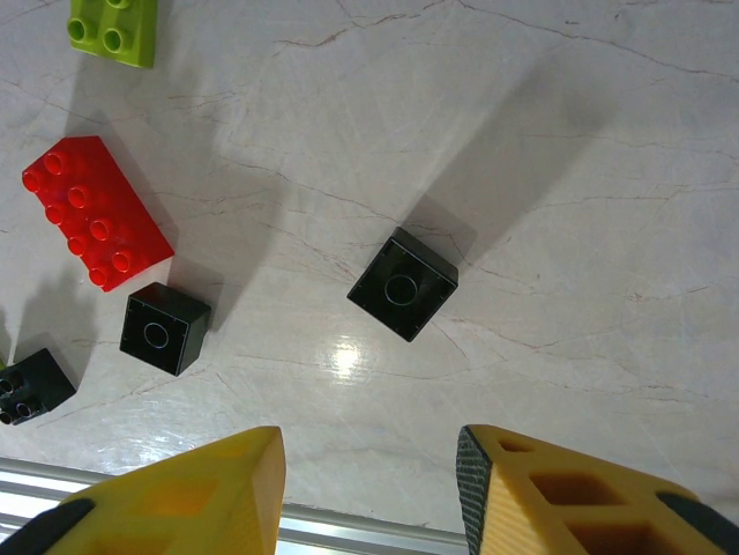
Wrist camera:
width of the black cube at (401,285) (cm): 3.1
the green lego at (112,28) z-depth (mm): 174
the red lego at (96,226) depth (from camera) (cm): 19.6
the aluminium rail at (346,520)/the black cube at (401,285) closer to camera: black cube
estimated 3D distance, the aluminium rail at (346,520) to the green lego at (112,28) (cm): 26.1
